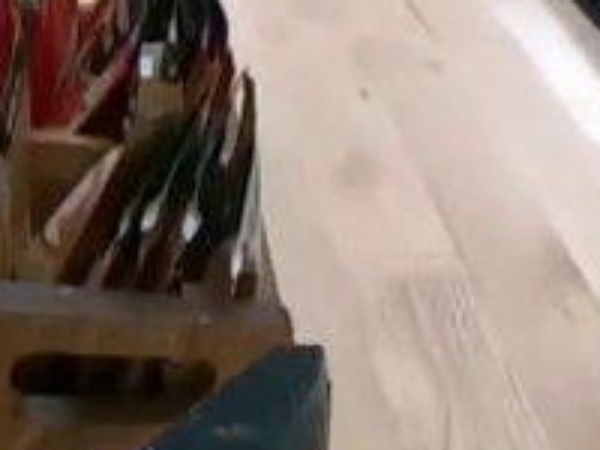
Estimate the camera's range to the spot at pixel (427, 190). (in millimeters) Around 367 mm.
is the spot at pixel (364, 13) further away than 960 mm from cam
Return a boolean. false
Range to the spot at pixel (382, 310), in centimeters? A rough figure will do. About 31 cm.
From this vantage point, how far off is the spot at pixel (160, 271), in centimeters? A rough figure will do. Depth: 19 cm.
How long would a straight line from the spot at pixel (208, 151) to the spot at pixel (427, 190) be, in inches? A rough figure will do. Approximately 8 in.
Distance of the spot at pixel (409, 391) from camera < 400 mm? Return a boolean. true
